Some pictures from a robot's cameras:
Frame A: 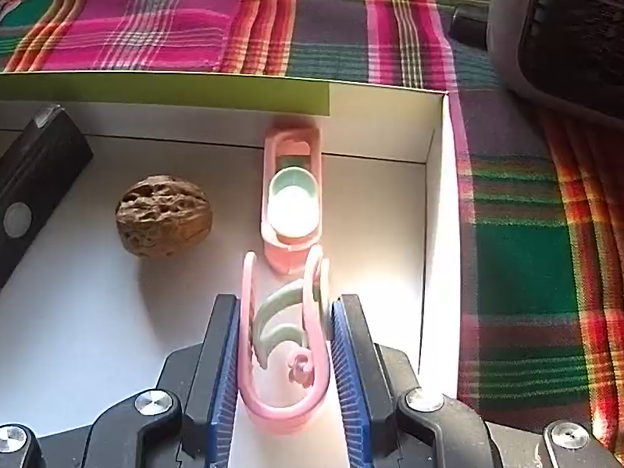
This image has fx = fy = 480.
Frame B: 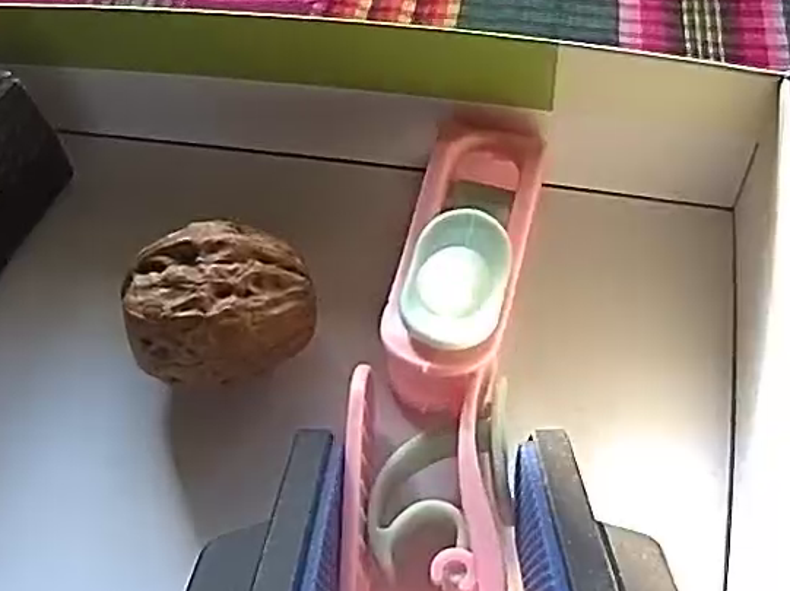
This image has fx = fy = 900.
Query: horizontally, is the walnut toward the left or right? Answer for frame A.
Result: left
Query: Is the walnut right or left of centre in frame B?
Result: left
